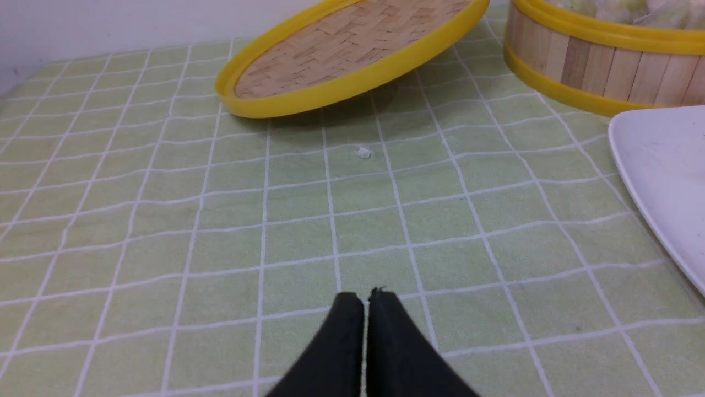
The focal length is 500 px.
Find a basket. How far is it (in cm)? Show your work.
Pixel: (613, 68)
Edges: (595, 112), (613, 22)
Size in the image = sqrt((613 - 595)^2 + (112 - 22)^2) = 92 px
Actual size: about 6.9 cm
Depth = focal length * actual size / size in the image = 500 * 6.9 / 92 = 37.5 cm
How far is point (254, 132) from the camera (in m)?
0.420
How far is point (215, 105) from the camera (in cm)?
45.7
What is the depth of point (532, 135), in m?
0.387
